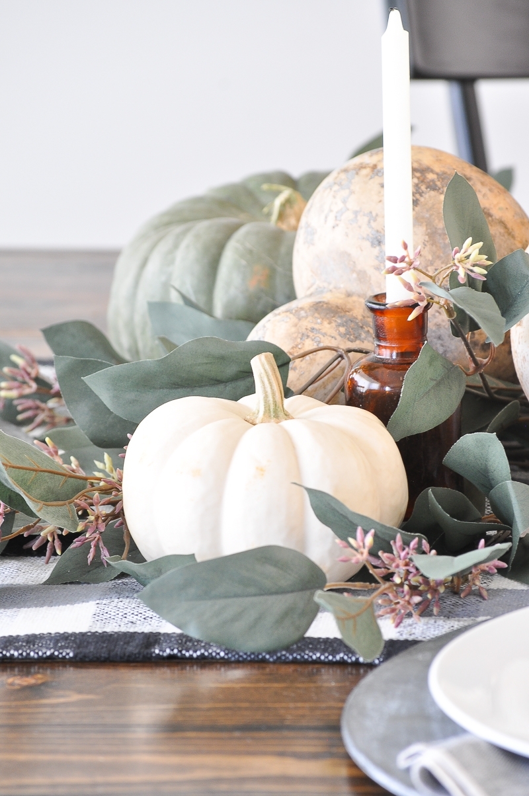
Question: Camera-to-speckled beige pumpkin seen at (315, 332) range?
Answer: About 92.4 cm

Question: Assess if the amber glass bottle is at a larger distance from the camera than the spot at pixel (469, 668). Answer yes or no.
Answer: Yes

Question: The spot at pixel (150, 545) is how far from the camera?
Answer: About 73.3 cm

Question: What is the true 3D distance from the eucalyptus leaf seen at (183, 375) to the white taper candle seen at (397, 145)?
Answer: About 18.3 cm

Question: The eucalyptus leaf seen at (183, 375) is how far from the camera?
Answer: About 77.6 cm

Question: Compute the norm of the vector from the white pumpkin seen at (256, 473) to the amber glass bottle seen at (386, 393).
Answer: About 11.9 cm

